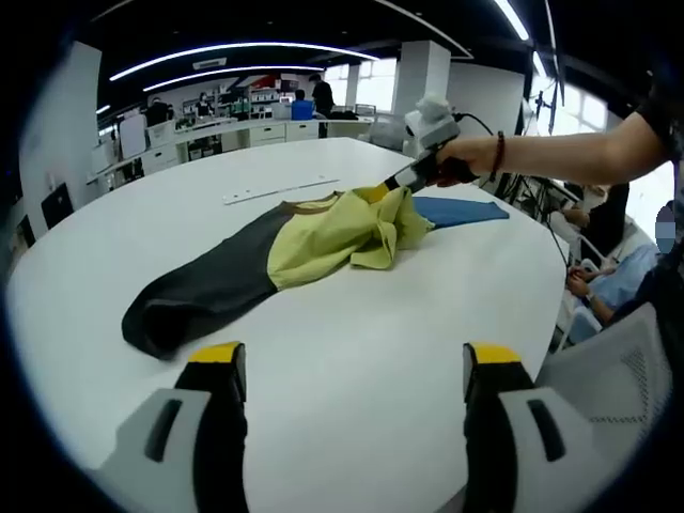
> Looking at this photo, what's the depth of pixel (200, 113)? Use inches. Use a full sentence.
The range from the camera to pixel (200, 113) is 149.1 inches.
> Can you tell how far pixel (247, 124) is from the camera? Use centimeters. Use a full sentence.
Pixel (247, 124) appears at a camera distance of 206.0 centimeters.
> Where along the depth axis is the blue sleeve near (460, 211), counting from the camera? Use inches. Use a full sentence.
The estimated depth of the blue sleeve near (460, 211) from the camera is 18.7 inches.
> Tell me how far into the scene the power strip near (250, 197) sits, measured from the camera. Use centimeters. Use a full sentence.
Measured from the camera, the power strip near (250, 197) is 45.5 centimeters away.
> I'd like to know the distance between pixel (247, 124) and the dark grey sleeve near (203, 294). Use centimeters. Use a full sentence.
Between pixel (247, 124) and the dark grey sleeve near (203, 294), the distance is 257.9 centimeters.
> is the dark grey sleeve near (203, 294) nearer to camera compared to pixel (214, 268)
yes
